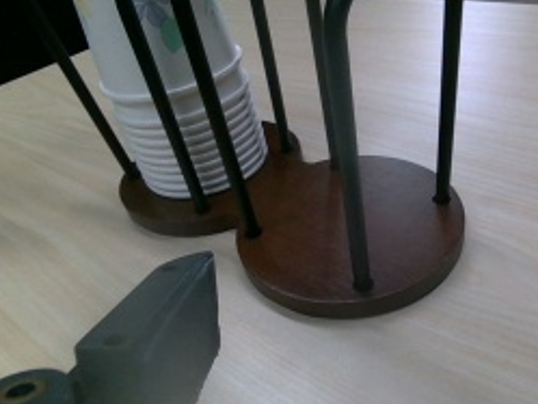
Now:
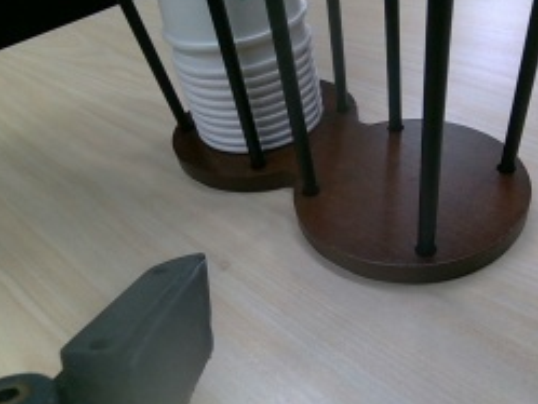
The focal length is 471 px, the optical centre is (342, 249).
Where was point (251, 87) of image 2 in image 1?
[189, 135]
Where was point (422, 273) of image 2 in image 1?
[361, 307]
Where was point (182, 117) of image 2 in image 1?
[128, 166]
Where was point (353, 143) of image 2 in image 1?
[295, 183]
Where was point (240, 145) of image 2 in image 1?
[184, 191]
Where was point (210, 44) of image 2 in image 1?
[144, 96]
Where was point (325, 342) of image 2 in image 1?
[266, 384]
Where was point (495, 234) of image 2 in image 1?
[430, 265]
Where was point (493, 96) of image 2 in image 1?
[430, 128]
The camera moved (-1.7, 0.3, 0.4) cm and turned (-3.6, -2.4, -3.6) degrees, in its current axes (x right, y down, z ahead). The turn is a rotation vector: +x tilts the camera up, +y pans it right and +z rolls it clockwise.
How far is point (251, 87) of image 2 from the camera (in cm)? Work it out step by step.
Same point in image 1: (189, 135)
Lens distortion: small
With the camera's turn undone = (189, 135) rotated by (3.6, 2.4, 3.6) degrees = (216, 96)
Shift in x = 216 - 251 = -35 px
Pixels from centre = 216 - 342 = -126 px
Depth = (focal length · move right - pixels from centre · move ahead) / shift = (471 · (-1.7) - (-126) · 0.4) / (-35) = (-800.7 - (-50.4)) / (-35) = -750.3 / (-35) = 21.4 cm
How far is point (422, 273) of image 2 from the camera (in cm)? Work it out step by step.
Same point in image 1: (361, 307)
Lens distortion: small
With the camera's turn undone = (361, 307) rotated by (3.6, 2.4, 3.6) degrees = (378, 279)
Shift in x = 378 - 422 = -44 px
Pixels from centre = 378 - 342 = 36 px
Depth = (focal length · move right - pixels from centre · move ahead) / shift = (471 · (-1.7) - 36 · 0.4) / (-44) = (-800.7 - 14.4) / (-44) = -815.1 / (-44) = 18.5 cm
